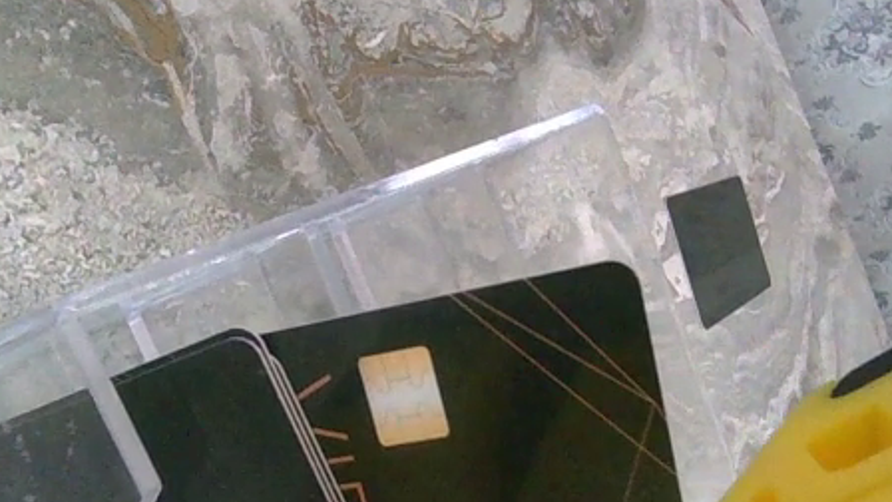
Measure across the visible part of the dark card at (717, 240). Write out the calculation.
Actual size ≈ 5.3 cm
Edges: (702, 187), (738, 308)
Apparent size = √((738 - 702)² + (308 - 187)²) = 126 px
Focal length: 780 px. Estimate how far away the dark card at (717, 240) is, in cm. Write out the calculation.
Depth = focal length × actual size / apparent size = 780 × 5.3 / 126 = 32.8 cm
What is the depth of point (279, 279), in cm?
16.4
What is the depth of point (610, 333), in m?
0.08
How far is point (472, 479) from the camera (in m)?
0.09
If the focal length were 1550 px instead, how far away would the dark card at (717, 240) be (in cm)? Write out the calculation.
Depth = focal length × actual size / apparent size = 1550 × 5.3 / 126 = 65.2 cm
